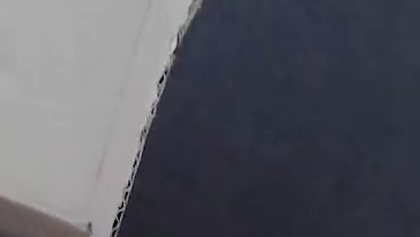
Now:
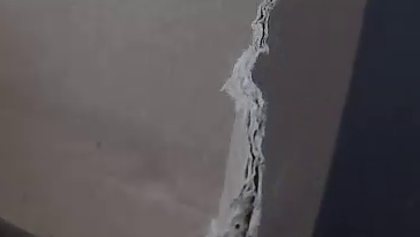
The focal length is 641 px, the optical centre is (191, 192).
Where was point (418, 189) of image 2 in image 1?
[246, 129]
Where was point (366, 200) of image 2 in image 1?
[193, 143]
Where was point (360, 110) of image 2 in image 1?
[189, 64]
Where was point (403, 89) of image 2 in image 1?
[232, 44]
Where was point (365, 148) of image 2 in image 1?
[192, 97]
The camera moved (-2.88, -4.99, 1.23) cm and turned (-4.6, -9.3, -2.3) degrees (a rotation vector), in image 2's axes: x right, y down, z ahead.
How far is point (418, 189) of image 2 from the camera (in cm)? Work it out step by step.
In image 1: (246, 129)
Lens distortion: too large to triangulate
Estimated depth ≈ 27.7 cm
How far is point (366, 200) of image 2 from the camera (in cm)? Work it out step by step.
In image 1: (193, 143)
Lens distortion: too large to triangulate
Estimated depth ≈ 28.1 cm
